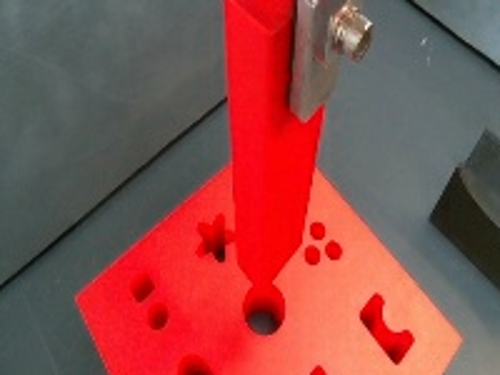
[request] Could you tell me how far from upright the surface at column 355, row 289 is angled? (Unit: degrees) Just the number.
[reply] 89
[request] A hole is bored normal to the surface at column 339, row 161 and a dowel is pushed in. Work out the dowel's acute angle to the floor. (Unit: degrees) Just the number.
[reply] 90
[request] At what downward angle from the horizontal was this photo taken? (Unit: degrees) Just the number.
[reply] 58
